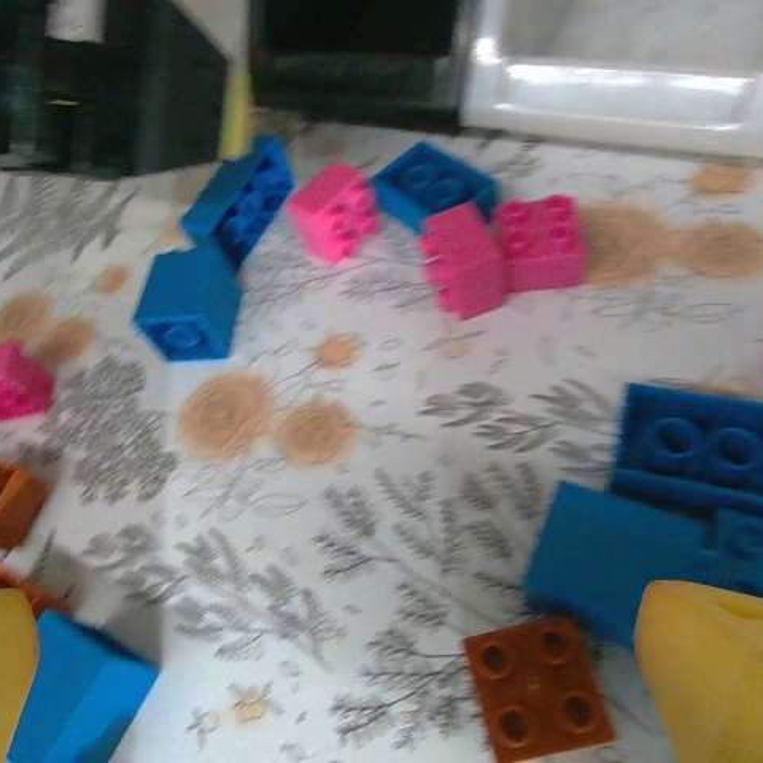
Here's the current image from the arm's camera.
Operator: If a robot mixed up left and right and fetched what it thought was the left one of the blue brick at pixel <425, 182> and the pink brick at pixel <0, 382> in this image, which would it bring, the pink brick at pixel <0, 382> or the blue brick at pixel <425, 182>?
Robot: the blue brick
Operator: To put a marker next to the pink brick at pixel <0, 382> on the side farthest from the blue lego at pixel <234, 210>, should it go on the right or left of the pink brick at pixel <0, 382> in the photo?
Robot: left
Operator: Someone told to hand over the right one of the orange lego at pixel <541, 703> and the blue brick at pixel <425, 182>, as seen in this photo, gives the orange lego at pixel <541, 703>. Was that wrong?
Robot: no
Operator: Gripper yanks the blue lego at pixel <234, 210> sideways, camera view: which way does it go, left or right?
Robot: right
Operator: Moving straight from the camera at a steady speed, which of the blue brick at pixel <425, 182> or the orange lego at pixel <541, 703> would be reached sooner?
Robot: the orange lego
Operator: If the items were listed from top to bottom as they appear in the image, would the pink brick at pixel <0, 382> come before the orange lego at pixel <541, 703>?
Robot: yes
